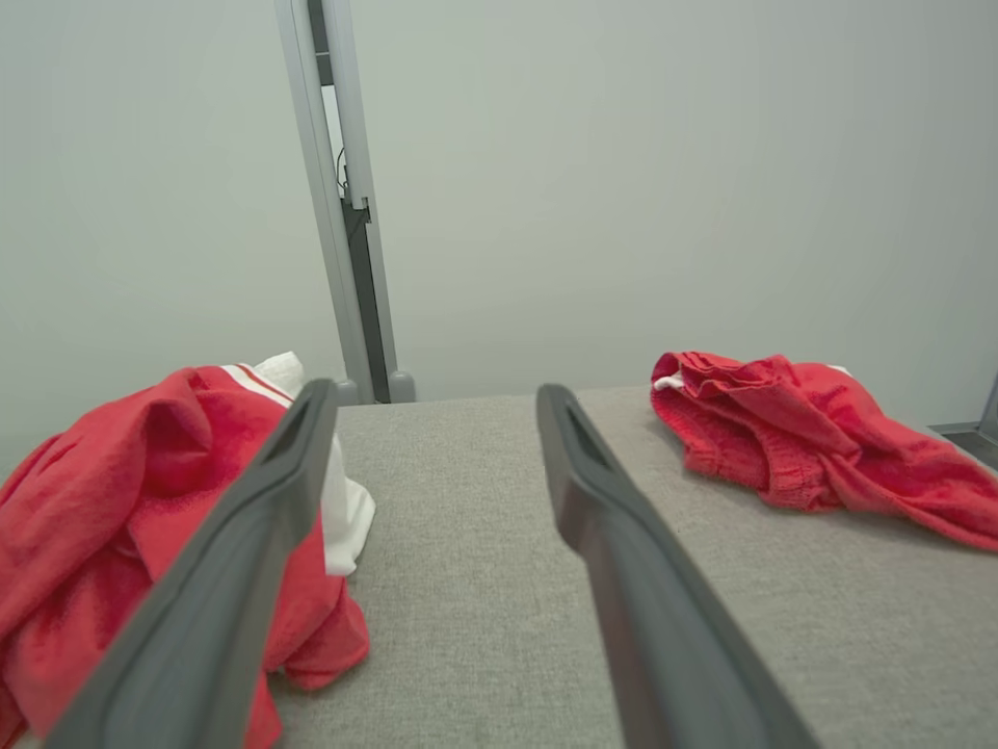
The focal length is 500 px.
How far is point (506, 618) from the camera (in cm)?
22.3
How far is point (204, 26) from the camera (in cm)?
57.1
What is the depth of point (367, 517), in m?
0.284
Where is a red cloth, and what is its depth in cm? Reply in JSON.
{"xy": [780, 422], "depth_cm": 25.8}
